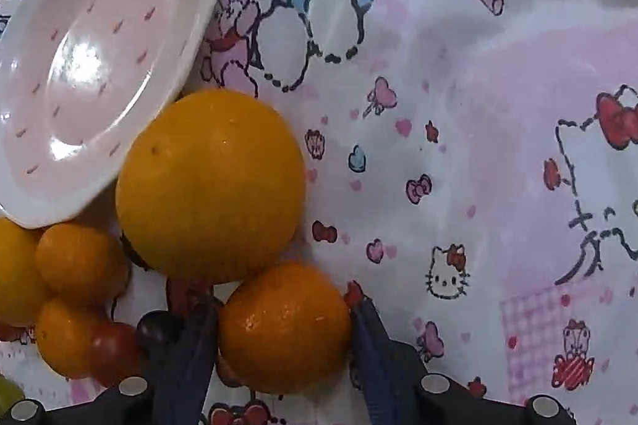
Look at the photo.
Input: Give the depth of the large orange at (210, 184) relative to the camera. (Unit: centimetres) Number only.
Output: 10.1
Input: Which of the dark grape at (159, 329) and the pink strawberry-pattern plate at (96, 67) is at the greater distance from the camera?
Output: pink strawberry-pattern plate
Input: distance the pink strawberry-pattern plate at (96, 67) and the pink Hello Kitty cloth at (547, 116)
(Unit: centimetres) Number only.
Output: 22.0
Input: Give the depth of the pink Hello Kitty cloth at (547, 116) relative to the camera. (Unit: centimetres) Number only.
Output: 9.4
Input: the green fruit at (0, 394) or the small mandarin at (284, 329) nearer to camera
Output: small mandarin
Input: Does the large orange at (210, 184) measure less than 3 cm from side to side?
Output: No
